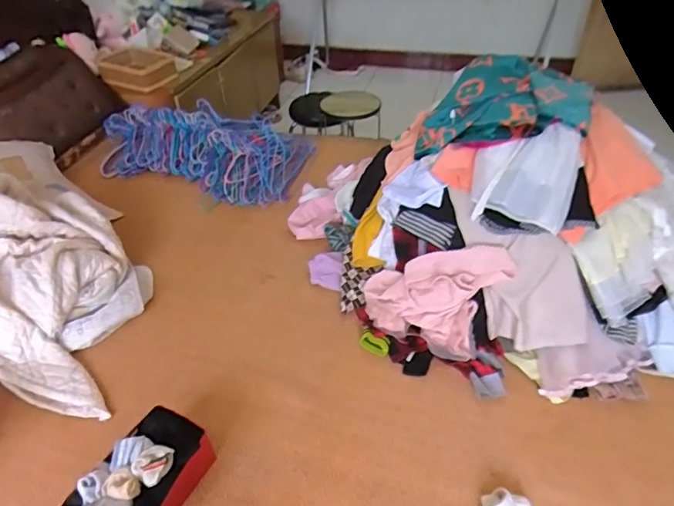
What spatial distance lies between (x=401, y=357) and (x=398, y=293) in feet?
0.48

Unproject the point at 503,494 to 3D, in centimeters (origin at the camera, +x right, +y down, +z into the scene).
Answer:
(27.6, 40.2, 79.9)

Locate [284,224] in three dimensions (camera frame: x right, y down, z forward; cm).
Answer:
(-15.4, -8.3, 142.1)

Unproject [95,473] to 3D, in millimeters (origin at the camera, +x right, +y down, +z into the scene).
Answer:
(-402, 366, 798)

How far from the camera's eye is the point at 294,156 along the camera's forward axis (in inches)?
65.70

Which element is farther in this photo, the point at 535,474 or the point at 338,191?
the point at 338,191

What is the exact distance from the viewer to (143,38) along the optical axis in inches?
79.60

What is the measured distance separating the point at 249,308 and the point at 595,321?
2.650ft

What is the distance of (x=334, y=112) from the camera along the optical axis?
214.3 cm

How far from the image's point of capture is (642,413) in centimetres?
93.1

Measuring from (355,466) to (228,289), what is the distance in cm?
60.9

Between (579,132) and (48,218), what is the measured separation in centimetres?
126.2

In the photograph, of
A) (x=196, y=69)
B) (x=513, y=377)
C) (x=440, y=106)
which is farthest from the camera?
(x=196, y=69)

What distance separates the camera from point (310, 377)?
1054 millimetres

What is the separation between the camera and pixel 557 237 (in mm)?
1014

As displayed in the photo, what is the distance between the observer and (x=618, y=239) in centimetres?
103.8

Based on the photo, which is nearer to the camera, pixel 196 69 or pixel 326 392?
pixel 326 392

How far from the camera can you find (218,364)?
1.10 metres

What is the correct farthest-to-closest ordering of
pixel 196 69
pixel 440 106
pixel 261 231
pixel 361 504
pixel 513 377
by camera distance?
pixel 196 69 > pixel 261 231 > pixel 440 106 > pixel 513 377 > pixel 361 504

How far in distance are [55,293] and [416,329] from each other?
0.83 meters

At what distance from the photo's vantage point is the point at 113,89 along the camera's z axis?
199.5cm

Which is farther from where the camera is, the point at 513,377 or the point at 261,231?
the point at 261,231

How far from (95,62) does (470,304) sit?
1.80 m
